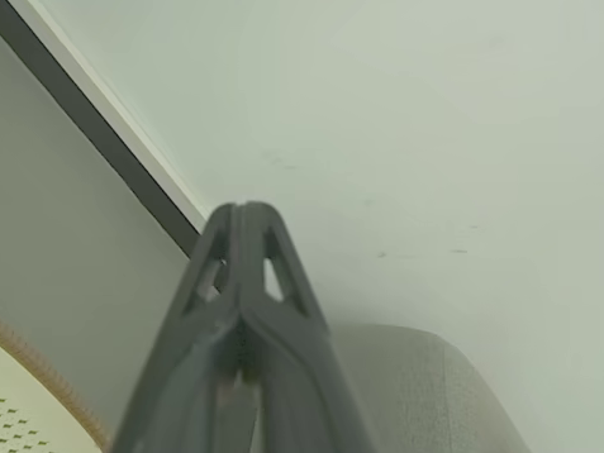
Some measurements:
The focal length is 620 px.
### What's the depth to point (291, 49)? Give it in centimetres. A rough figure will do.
64 cm

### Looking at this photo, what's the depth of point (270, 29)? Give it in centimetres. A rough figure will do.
63 cm

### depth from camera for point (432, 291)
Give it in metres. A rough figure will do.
0.86 m

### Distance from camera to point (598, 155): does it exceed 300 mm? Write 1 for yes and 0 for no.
1

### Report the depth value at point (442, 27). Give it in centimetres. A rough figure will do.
62 cm

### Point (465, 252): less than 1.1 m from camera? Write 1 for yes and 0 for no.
1

